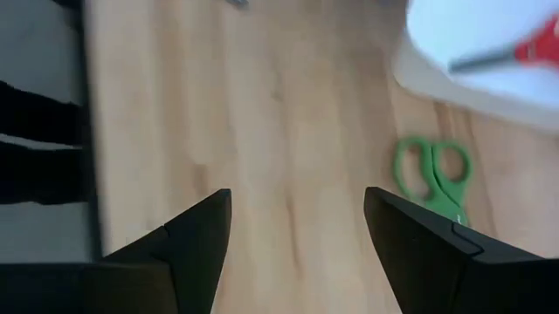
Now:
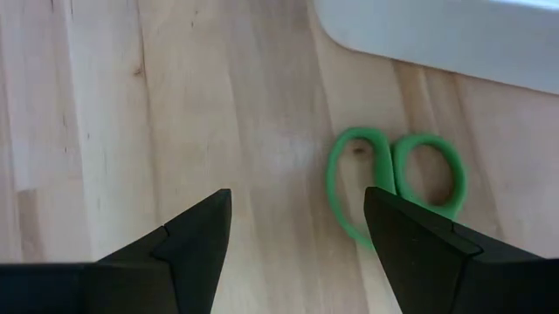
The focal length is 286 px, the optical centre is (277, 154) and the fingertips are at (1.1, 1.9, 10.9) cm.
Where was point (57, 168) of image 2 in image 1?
[221, 153]
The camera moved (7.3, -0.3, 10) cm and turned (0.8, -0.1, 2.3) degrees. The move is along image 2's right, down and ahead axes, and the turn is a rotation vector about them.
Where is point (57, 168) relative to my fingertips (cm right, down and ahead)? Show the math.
Match in image 1: (221, 153)
Lens distortion: small
With the camera's turn undone = (221, 153) rotated by (-0.8, 0.1, -2.3) degrees = (222, 159)
Disparity in x = 222 - 57 = 165 px
Pixels from centre = 222 - 277 = -55 px
Depth = (focal length * move right - pixels from centre * move ahead) / disparity = (286 * 7.3 - (-55) * 10) / 165 = (2087.8 - (-550)) / 165 = 2637.8 / 165 = 16.0 cm
Right of the camera ≈ -12.5 cm
Down from the camera ≈ 0.8 cm
From the fingertips = (right, down, depth) - fingertips = (-12.5, 0.8, 16.0) - (1.1, 1.9, 10.9) = (-13.6, -1.1, 5.1) cm
Would the fingertips close on that exact spot? no
